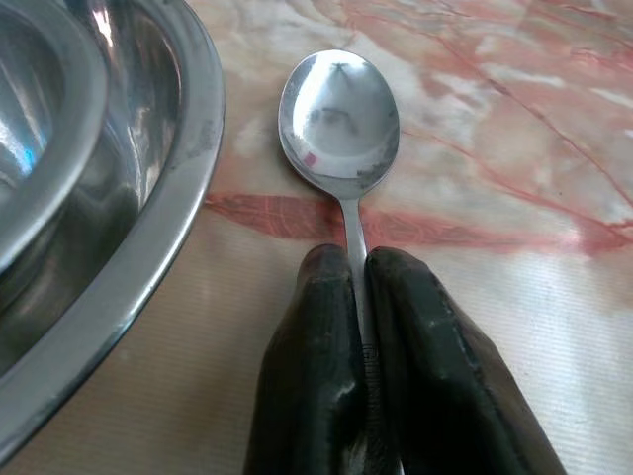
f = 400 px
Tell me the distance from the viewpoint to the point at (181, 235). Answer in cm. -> Roughly 6.1 centimetres from the viewpoint.
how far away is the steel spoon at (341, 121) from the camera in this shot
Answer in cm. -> The camera is 14.0 centimetres from the steel spoon at (341, 121).
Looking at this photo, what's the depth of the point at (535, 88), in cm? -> The depth is 17.1 centimetres.
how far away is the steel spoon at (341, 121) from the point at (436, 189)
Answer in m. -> roughly 0.041 metres
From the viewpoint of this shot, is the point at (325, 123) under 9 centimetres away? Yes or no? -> no
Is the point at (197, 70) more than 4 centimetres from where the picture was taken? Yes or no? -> yes
